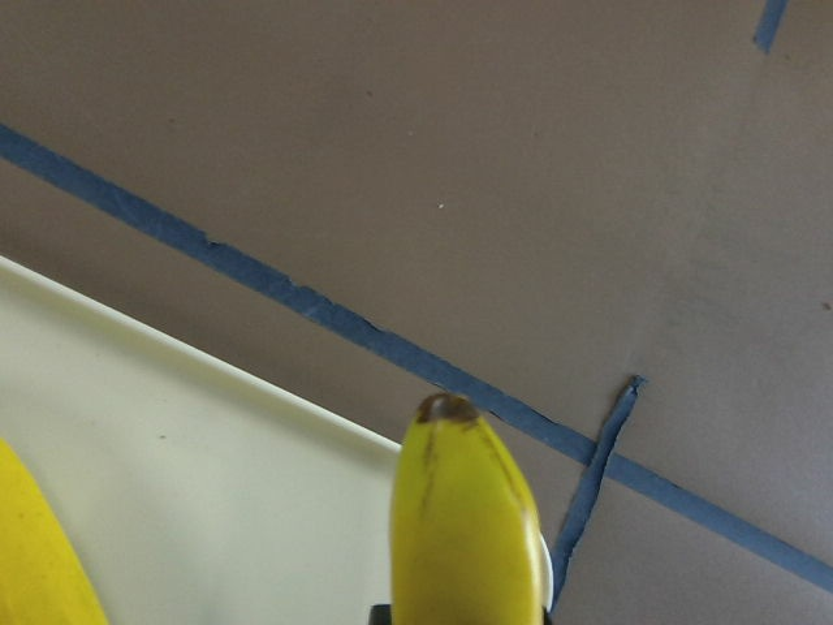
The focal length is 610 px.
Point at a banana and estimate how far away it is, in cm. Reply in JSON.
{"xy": [464, 513], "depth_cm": 11.8}
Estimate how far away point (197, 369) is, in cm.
19.6
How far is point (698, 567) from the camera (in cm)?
24.2
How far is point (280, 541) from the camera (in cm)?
20.0
